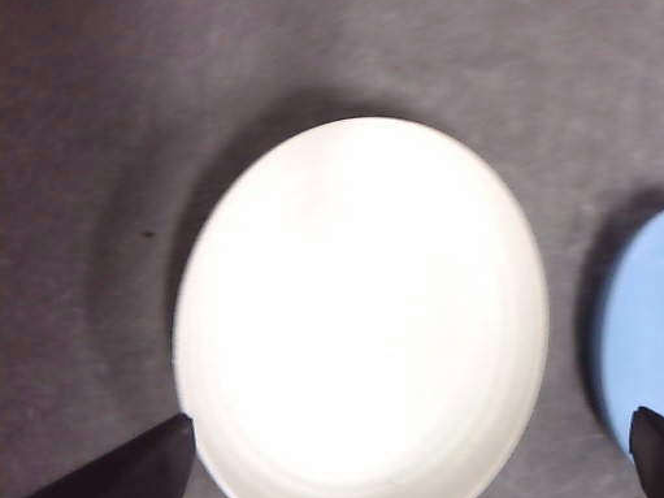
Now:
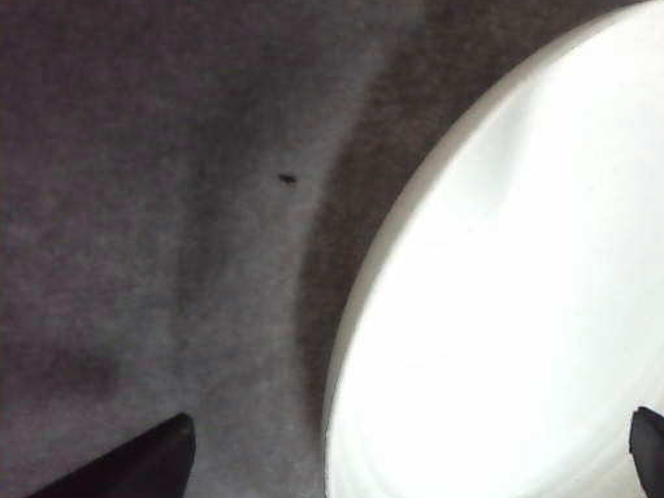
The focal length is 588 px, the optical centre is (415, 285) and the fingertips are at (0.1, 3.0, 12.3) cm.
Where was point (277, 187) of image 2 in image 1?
[142, 239]
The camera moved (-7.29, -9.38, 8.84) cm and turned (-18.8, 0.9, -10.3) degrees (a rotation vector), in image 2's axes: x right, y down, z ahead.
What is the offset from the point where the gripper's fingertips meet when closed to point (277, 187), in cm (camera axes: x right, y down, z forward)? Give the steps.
Match in image 1: (142, 239)
Lens distortion: small
With the camera's turn undone = (142, 239) rotated by (18.8, -0.9, 10.3) degrees = (135, -25)
Shift in y = -25 − 187 = -212 px
Pixels from centre = -25 − 285 = -310 px
Depth = (focal length × move down − pixels from centre × move ahead) ÷ shift = (588 × (-9.38) − (-310) × 8.84) ÷ (-212) = (-5515.44 − (-2740.4)) ÷ (-212) = -2775.04 ÷ (-212) = 13.1 cm
Right of the camera = (x − centre x) × depth ÷ focal length = (277 − 415) × 13.1 ÷ 588 = -3.1 cm
Down from the camera = (y − centre y) × depth ÷ focal length = (187 − 285) × 13.1 ÷ 588 = -2.2 cm
From the fingertips = (right, down, depth) − fingertips = (-3.1, -2.2, 13.1) − (0.1, 3.0, 12.3) = (-3.2, -5.2, 0.8) cm
Between the fingers? no
